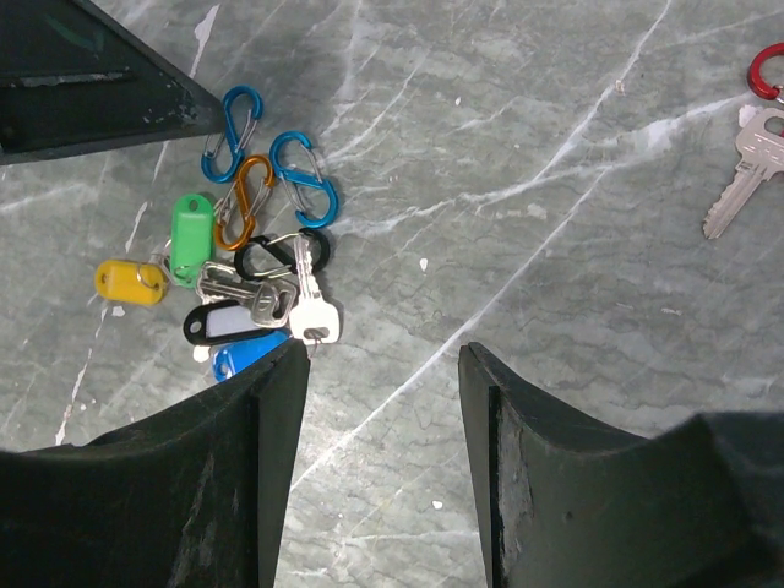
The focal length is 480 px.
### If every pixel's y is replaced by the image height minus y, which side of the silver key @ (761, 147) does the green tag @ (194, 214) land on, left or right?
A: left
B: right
A

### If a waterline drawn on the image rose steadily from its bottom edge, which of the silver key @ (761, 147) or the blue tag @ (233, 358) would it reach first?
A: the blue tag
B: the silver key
A

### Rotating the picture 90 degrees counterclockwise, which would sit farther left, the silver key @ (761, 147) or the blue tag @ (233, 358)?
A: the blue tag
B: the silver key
B

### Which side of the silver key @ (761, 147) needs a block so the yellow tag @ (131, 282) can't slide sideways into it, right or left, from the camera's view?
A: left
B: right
A

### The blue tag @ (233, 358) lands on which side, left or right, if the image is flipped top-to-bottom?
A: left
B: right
A

